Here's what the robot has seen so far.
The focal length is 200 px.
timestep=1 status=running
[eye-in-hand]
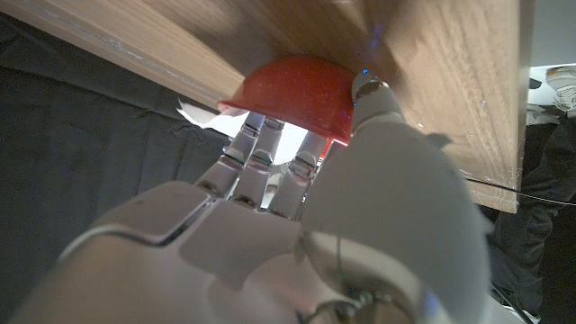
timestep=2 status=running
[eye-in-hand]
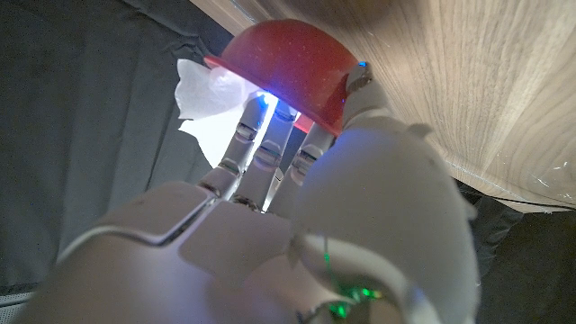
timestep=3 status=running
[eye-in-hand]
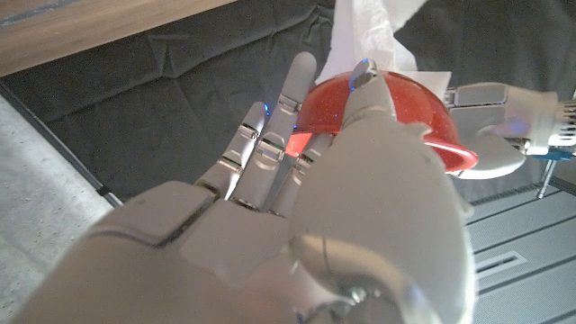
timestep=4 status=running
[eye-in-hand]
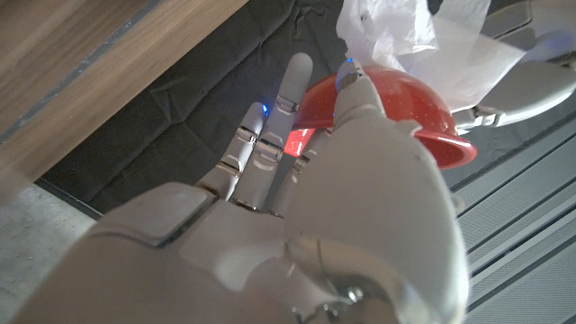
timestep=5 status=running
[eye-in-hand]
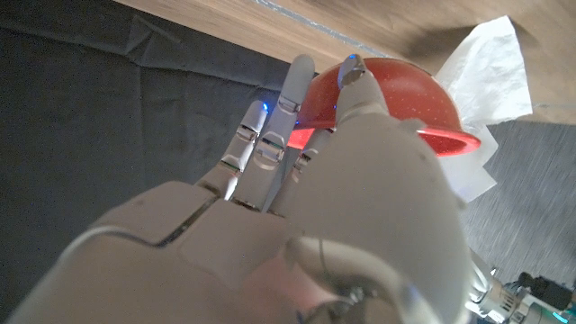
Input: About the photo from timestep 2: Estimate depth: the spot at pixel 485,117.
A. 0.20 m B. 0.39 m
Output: A.
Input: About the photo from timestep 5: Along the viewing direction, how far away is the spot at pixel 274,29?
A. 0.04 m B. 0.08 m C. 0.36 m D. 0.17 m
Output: C.
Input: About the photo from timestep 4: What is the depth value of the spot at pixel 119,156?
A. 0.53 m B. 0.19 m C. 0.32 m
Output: A.
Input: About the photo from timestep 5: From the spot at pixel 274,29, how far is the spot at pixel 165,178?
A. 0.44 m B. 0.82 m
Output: A.
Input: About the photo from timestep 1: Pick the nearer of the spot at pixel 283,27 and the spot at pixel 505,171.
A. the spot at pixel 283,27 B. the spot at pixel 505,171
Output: A.
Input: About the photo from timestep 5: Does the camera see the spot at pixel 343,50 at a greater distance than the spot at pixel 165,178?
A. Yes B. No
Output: B.
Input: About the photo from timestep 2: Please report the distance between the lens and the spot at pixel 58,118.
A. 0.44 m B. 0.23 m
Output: A.
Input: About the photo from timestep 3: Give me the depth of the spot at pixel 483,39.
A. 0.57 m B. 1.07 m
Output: A.
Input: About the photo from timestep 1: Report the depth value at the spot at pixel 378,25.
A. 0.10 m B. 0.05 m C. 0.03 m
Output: A.
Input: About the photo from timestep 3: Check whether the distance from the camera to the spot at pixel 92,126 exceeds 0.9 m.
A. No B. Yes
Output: A.
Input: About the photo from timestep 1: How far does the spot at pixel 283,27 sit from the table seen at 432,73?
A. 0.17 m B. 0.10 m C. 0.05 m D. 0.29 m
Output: B.
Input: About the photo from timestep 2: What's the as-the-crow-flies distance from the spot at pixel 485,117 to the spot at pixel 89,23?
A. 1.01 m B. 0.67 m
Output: B.
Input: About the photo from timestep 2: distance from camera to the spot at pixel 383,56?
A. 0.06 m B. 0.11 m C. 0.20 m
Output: C.
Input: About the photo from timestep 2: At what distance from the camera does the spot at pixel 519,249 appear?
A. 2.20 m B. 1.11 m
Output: B.
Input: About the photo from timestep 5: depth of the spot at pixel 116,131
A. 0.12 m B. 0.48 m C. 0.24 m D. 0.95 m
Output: B.
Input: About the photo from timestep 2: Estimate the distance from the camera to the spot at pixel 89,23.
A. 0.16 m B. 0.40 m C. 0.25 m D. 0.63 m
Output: B.
